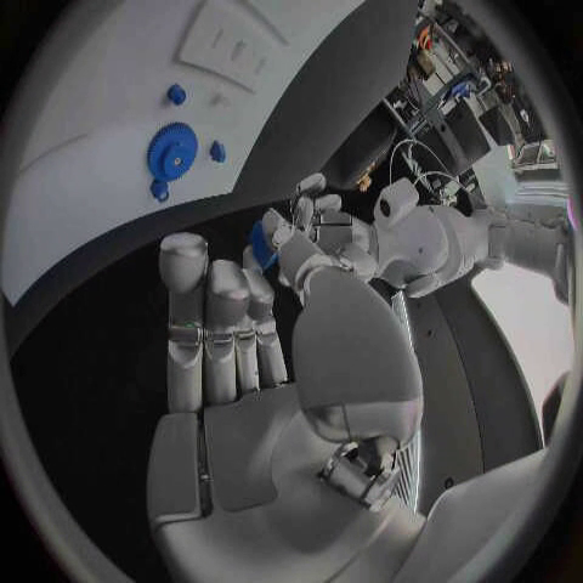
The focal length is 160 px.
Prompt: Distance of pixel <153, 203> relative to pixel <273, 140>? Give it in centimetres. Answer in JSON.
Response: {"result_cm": 23.5}

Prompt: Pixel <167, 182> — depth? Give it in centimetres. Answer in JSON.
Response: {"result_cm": 15.2}

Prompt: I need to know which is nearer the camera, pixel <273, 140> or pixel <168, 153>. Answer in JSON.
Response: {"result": "pixel <168, 153>"}

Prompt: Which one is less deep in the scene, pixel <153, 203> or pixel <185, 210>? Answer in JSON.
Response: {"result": "pixel <153, 203>"}

